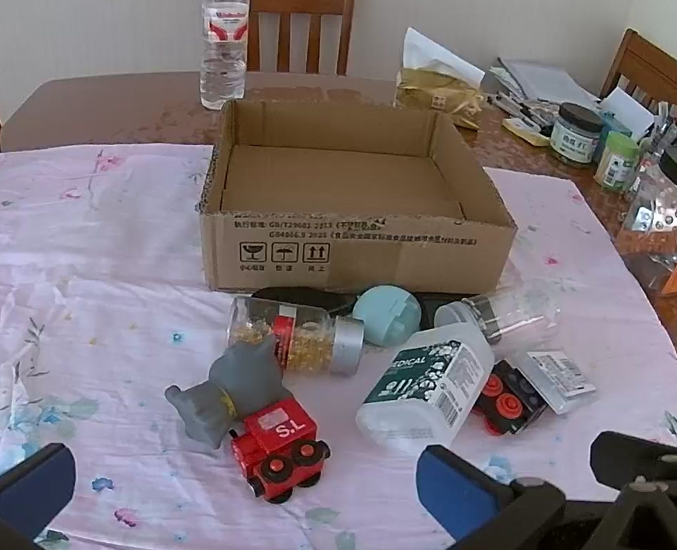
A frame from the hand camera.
Between point <79, 383> and point <620, 261>, the more distant from the lens is point <620, 261>.
Between point <567, 50> and point <252, 532>, the more distant from the lens is point <567, 50>.
Between point <624, 292> and point <70, 387>, the more distant from the lens is point <624, 292>.
Point <82, 452> lies at roughly 0.288 metres from the camera.
